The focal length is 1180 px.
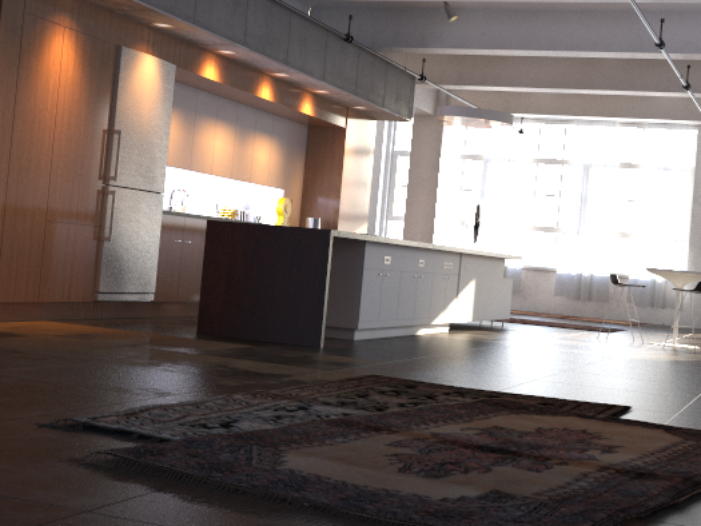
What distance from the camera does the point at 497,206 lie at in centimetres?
2318

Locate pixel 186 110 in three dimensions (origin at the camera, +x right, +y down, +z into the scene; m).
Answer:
(-1.77, -1.65, 12.76)

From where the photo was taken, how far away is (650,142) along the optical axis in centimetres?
2212

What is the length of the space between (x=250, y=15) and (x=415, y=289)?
3.22m

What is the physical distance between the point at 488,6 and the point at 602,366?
5833 mm

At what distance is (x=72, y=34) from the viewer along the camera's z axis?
9859 millimetres

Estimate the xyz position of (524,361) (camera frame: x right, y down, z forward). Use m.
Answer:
(1.48, 0.83, 10.05)

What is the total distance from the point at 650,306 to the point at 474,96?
5.21 meters

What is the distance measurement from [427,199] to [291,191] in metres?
5.71

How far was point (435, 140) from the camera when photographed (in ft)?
67.9

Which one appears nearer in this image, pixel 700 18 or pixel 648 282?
pixel 700 18

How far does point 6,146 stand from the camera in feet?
30.2

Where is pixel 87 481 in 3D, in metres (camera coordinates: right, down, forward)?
(-0.80, 0.67, 3.66)

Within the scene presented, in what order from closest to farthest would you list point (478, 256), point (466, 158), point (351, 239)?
1. point (351, 239)
2. point (478, 256)
3. point (466, 158)

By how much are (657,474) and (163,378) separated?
3022 mm

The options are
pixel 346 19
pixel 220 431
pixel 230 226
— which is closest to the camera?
pixel 220 431

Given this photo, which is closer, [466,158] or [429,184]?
[429,184]

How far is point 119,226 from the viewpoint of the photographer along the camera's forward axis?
35.0 ft

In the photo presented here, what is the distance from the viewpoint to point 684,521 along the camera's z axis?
381 cm

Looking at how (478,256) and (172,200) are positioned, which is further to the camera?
(478,256)

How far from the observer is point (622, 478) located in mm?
4325

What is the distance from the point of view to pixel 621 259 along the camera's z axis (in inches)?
881

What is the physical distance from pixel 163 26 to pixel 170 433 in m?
6.95
